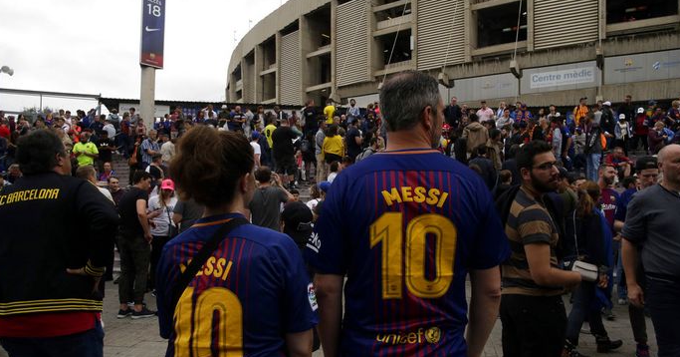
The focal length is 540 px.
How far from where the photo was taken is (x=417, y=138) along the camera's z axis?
87.9 inches

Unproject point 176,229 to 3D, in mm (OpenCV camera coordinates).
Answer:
(-2493, 783, 8312)

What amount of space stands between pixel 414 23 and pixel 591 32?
10.9 m

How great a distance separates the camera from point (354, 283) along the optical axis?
7.15 ft

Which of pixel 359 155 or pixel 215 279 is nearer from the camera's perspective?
pixel 215 279

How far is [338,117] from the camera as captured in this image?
64.6 ft

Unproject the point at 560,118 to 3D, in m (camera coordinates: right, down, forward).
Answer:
(6.02, -1.65, 14.85)

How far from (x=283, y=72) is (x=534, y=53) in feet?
74.6

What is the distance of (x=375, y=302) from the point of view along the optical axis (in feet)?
6.92

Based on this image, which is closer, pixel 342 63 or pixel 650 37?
pixel 650 37

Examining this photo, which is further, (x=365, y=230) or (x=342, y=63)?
(x=342, y=63)

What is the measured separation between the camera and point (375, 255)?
212cm

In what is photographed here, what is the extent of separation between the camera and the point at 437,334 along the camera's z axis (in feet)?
6.87

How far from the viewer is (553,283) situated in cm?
332

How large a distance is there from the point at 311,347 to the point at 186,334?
17.8 inches

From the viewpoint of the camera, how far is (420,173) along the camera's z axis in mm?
2144

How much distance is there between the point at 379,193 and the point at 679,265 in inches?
112

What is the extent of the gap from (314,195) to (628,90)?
21700 millimetres

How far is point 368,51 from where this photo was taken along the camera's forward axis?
3614 cm

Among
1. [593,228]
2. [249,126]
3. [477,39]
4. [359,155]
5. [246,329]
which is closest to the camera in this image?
[246,329]

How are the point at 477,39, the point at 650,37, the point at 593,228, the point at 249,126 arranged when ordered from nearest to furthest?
1. the point at 593,228
2. the point at 249,126
3. the point at 650,37
4. the point at 477,39

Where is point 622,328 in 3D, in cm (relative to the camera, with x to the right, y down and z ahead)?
(365, 193, 701)

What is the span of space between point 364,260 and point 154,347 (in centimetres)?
482
